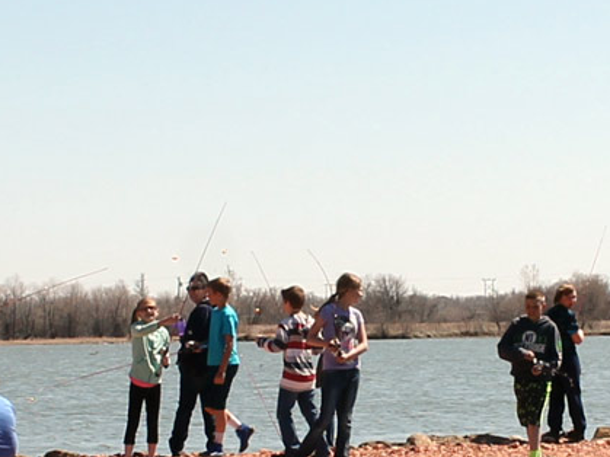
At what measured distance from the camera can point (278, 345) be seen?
1300cm

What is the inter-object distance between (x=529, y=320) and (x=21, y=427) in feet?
61.2

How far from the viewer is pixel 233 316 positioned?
13368mm

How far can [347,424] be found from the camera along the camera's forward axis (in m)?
13.1

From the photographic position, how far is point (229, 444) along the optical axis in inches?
902

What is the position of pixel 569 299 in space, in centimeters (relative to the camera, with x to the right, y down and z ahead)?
(217, 58, 1459)

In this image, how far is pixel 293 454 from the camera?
13.3 metres

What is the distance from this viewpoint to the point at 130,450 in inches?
534

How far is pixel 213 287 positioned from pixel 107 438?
47.0 feet

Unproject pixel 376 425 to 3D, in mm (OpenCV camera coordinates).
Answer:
(1154, 3154, 28776)

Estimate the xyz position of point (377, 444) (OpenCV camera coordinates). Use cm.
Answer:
(68, 200, 1665)

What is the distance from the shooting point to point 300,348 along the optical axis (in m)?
13.3

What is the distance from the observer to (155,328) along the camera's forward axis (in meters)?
13.6

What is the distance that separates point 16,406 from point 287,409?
28386 millimetres

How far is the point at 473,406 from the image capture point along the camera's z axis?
33.9m
